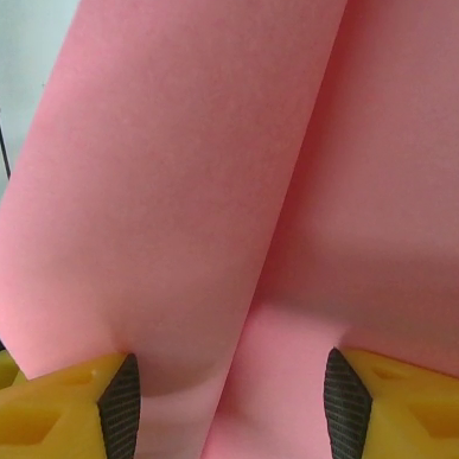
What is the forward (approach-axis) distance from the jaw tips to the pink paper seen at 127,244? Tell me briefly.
Close to 0.9 cm.
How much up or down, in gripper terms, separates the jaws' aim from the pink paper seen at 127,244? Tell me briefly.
The pink paper seen at 127,244 is 2.5 cm up.
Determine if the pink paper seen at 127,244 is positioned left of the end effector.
yes
